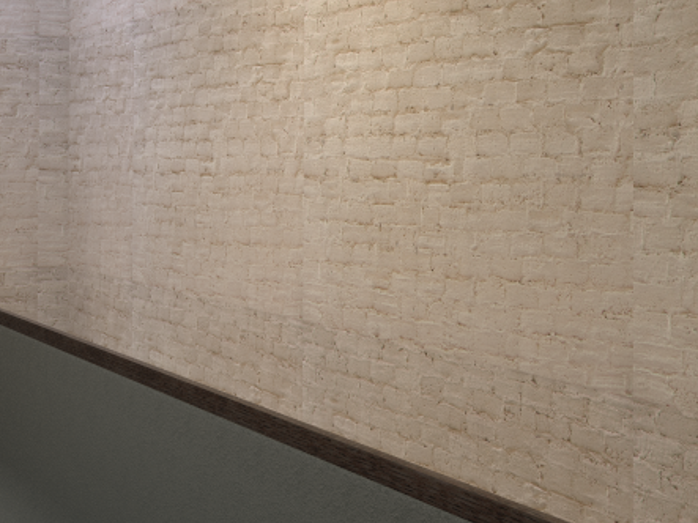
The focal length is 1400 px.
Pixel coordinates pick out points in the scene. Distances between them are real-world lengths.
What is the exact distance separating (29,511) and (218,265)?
4.47m

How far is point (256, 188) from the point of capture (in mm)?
7730

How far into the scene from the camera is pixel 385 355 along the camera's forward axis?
258 inches

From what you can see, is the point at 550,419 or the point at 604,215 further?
the point at 550,419

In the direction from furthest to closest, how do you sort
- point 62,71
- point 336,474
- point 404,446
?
point 62,71 → point 404,446 → point 336,474

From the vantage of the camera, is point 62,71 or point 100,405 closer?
point 100,405

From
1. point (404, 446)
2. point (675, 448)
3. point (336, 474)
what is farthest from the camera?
point (404, 446)

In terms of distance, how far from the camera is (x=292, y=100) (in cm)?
731

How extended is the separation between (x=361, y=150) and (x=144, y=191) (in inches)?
116

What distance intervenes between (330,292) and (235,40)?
69.9 inches

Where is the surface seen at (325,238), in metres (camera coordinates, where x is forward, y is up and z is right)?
(7.03, 0.12, -0.12)

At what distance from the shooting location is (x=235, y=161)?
7961 mm

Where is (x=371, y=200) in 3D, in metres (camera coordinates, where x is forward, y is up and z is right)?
(6.62, 0.29, 0.10)

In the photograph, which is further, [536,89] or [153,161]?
[153,161]

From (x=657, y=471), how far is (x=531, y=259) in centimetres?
99

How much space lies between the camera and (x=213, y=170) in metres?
8.24

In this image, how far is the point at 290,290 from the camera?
24.2 feet

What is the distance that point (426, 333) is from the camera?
624 cm

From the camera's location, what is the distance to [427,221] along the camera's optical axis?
20.3ft

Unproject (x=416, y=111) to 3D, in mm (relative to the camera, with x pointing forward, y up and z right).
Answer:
(6241, 674, 302)

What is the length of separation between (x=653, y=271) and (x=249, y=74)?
342 cm

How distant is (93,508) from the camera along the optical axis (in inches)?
132

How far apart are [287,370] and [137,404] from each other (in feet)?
14.2
